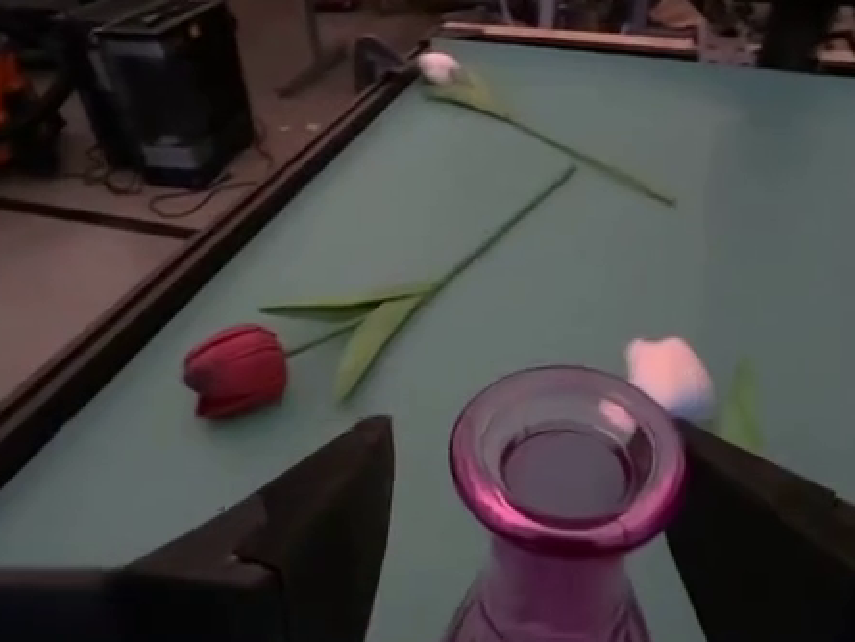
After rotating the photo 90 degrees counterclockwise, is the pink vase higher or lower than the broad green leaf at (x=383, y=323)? higher
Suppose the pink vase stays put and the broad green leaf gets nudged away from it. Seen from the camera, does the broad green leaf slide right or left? left
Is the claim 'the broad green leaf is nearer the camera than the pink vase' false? yes
